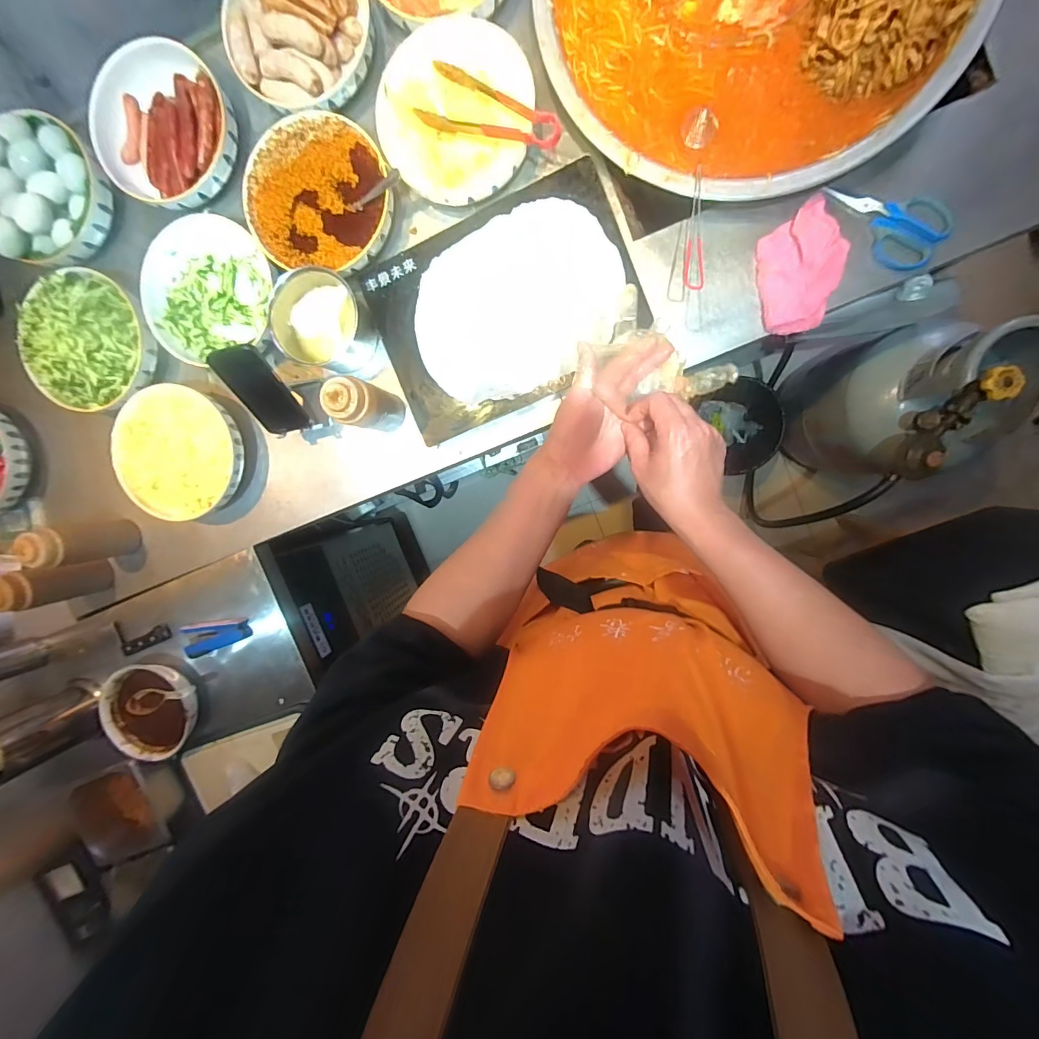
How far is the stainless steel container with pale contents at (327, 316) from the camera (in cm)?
73.3
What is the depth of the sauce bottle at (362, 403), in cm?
68.9
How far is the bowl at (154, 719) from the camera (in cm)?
85.5
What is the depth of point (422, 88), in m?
0.65
